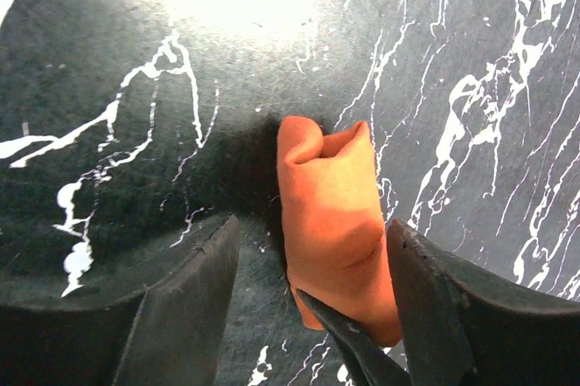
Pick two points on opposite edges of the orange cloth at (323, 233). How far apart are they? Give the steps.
Real size ≈ 4.1 cm
Opposite edges: (284, 239), (384, 224)
Apparent size = √((384 - 284)² + (239 - 224)²) = 101 px
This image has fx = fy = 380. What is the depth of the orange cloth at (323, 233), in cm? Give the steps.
Distance = focal length · real size / apparent size = 380 · 4.1 / 101 = 15.4 cm
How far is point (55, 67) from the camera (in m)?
0.114
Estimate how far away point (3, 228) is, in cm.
12.3
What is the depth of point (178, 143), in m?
0.140
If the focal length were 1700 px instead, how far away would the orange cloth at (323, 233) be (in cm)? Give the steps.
Distance = focal length · real size / apparent size = 1700 · 4.1 / 101 = 69.0 cm
